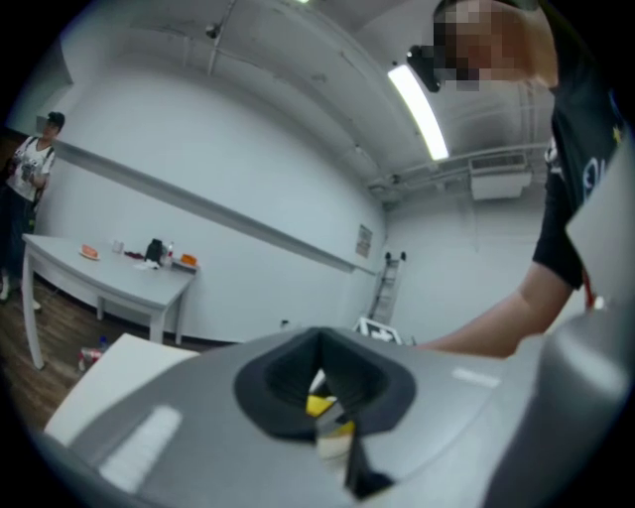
In this photo, of point (285, 157) and point (401, 278), the more distant one is point (401, 278).
Measured point to point, point (285, 157) and point (282, 141) are 0.8 feet apart.
A straight line from point (224, 329) to point (239, 249) would be 3.0 feet long.
Point (401, 278) and point (392, 312) sit about 2.1 feet from each other.
The z-distance from the camera to point (332, 295) is 7.6 feet.
The camera sees point (224, 329) at a depth of 4.5 feet.
